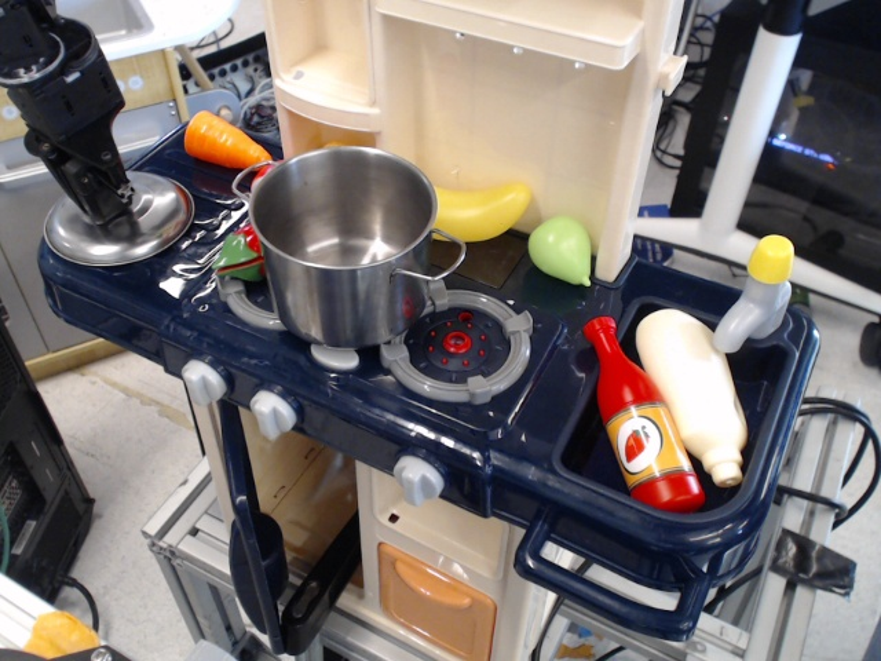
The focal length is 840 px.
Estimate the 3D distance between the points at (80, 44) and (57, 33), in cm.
1.9
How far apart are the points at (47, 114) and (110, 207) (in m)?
0.073
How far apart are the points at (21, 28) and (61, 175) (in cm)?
11.2
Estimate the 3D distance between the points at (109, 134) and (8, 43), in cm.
6.7
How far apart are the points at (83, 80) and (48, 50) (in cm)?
2.6
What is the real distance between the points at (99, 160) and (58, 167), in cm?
6.8
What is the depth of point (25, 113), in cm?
46.9
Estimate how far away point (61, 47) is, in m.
0.440
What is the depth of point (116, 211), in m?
0.515
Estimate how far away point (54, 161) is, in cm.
50.0
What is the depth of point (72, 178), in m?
0.477
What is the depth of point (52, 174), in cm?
50.7
